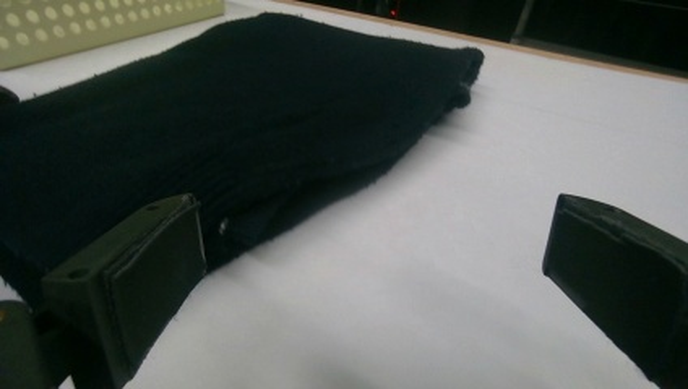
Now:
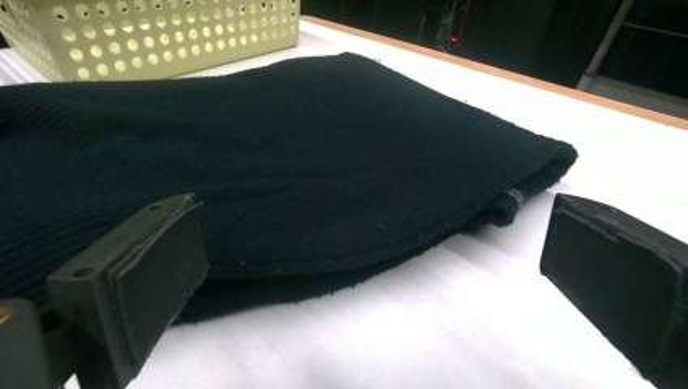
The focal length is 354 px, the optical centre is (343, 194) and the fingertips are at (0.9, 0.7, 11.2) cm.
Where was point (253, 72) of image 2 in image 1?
[192, 42]
